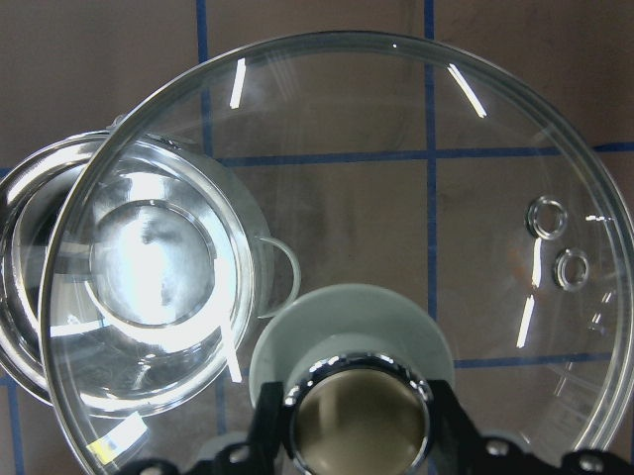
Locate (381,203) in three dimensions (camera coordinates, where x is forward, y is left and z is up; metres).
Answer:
(0.503, -0.065, 0.034)

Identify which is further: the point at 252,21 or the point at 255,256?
the point at 252,21

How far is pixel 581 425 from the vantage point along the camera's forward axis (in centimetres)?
20.2

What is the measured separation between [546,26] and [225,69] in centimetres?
43.6

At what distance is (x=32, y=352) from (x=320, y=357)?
35.8 centimetres

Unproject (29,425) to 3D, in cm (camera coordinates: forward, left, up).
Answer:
(52.3, 33.8, -22.0)

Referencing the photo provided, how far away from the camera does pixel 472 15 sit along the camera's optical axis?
19.14 inches

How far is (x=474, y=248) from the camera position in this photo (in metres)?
0.508

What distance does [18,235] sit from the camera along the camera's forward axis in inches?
15.44

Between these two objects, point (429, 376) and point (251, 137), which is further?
point (251, 137)

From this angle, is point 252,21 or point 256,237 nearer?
point 256,237

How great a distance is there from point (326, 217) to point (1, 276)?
306 mm

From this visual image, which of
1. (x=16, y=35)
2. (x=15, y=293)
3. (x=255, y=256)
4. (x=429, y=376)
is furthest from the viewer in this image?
(x=16, y=35)

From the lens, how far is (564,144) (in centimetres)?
19.2

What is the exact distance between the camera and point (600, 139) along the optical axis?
19.63 inches

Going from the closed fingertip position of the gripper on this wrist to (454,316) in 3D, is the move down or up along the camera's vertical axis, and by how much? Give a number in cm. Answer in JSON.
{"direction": "down", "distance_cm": 3.2}

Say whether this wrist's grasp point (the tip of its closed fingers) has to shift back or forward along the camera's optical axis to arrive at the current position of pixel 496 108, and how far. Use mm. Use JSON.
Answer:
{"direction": "forward", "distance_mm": 40}

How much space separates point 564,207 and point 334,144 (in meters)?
0.249

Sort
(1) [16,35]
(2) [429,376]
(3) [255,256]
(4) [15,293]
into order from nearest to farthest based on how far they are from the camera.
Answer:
(2) [429,376] < (3) [255,256] < (4) [15,293] < (1) [16,35]

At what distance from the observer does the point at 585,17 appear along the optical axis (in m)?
0.487

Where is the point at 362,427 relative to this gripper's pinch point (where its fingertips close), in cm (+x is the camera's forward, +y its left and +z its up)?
(-2.6, -0.1, 0.4)

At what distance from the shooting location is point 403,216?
0.505 metres

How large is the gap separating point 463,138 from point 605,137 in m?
0.157

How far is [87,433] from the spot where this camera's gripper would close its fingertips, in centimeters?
12.7

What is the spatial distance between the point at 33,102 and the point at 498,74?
0.494 m

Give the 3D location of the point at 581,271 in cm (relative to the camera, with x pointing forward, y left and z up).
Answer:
(47.1, -26.7, -3.8)

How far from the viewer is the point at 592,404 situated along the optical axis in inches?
7.89
